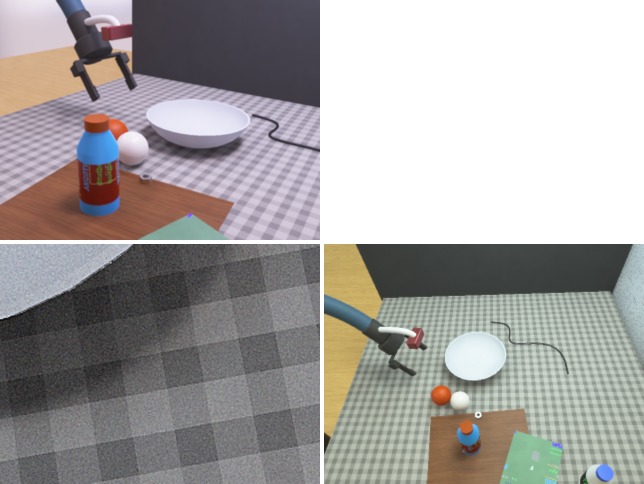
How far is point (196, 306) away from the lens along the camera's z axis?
7.06 inches

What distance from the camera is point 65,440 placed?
6.91 inches

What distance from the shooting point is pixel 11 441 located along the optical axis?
0.177m

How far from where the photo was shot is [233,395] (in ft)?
0.567

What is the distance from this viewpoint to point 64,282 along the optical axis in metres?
0.136

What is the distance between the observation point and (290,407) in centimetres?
17.0

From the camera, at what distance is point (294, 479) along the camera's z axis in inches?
6.55
